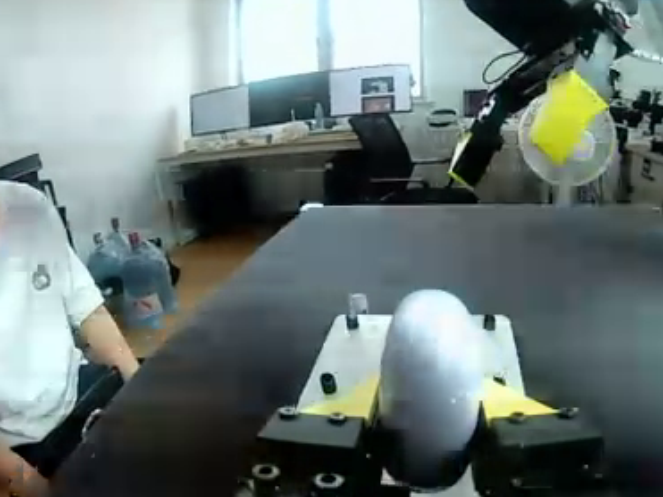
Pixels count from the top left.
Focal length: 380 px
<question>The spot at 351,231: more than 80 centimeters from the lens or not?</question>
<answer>no</answer>
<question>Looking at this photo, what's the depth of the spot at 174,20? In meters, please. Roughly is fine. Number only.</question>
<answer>2.50</answer>
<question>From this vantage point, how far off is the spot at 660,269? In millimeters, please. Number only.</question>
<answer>324</answer>
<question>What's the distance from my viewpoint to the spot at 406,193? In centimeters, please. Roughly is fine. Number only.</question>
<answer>187</answer>
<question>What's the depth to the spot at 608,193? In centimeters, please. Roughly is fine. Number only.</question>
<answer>159</answer>
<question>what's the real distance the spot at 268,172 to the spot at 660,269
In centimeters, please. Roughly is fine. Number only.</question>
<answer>302</answer>
